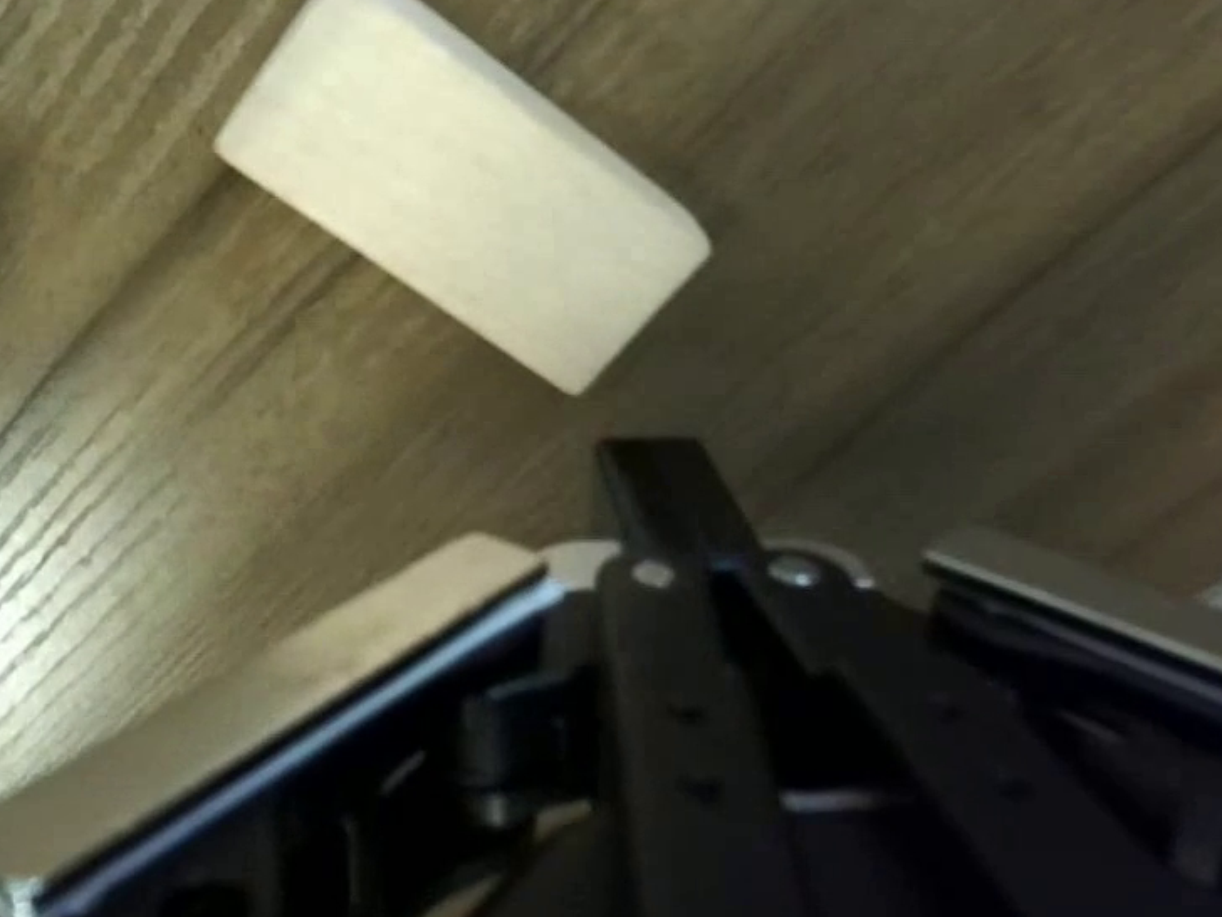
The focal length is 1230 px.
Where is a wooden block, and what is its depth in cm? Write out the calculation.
Location: (393, 135)
Edge pixels: (277, 46), (644, 321)
Apparent size = √((644 − 277)² + (321 − 46)²) = 459 px
Actual size ≈ 5.9 cm
Distance from the camera = focal length × actual size ÷ apparent size = 1230 × 5.9 ÷ 459 = 15.8 cm
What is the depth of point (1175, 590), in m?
0.204
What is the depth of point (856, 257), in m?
0.177
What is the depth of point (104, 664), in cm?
21.6
